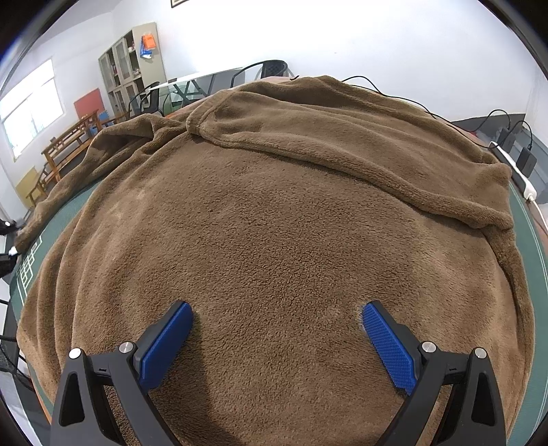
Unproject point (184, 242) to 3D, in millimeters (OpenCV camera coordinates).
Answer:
(-67, 1, 144)

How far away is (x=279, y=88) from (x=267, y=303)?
1.108 feet

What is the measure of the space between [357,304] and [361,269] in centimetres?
2.3

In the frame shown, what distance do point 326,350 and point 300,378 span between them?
2.1cm

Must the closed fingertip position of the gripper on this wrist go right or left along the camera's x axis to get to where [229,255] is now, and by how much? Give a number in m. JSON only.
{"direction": "left", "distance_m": 0.033}

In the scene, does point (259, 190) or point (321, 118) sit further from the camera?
point (321, 118)

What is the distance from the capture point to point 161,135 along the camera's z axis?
9.18 inches

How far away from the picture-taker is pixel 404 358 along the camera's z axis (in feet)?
0.206

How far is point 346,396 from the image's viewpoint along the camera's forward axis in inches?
3.28

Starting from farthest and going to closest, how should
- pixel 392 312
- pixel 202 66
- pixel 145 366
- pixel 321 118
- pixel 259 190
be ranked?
pixel 202 66
pixel 321 118
pixel 259 190
pixel 392 312
pixel 145 366

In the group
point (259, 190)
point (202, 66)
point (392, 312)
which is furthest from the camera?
point (202, 66)

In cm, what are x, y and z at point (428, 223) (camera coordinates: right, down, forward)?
(12.6, -1.5, 14.3)

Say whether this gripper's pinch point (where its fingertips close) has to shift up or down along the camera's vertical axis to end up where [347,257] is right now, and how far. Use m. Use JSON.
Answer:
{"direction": "up", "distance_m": 0.026}

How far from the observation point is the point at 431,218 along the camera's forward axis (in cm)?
14.6

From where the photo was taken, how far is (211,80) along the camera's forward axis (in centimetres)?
165.9

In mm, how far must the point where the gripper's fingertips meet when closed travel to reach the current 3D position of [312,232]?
50

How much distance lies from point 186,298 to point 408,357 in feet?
0.399

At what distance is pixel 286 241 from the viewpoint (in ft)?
0.460

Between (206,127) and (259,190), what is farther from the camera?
(206,127)

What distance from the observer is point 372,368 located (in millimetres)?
91

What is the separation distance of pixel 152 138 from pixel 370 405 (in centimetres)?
38.5

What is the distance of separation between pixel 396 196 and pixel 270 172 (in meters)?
0.114

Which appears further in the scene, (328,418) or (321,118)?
(321,118)

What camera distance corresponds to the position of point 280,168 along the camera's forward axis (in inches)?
7.37

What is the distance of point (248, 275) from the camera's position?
12.7cm

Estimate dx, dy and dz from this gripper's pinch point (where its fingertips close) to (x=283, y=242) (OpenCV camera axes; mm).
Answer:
(3, -36, 11)

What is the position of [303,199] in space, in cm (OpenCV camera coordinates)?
(2.0, -3.2, 16.2)
